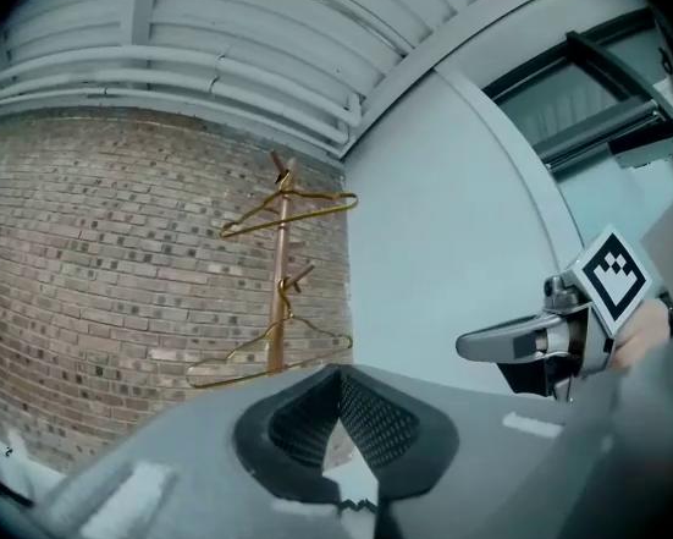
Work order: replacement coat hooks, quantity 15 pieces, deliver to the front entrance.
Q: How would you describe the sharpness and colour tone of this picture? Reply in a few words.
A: Slightly soft, with a cool tint.
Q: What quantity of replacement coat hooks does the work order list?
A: The work order lists 15 pieces.
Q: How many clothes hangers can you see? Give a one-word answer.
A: Two
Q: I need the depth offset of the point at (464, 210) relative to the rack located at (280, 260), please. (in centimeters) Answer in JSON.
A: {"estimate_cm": 23.0}
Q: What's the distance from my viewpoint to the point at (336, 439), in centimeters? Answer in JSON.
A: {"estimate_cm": 82.3}
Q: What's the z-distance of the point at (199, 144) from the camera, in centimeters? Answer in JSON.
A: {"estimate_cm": 83.9}
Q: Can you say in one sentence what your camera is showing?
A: A wooden stand with gold-coloured hangers is in front of a brick wall beside a plain pale wall, with gripper jaws at the bottom and another gripper-like device bearing a black and white marker on the right.
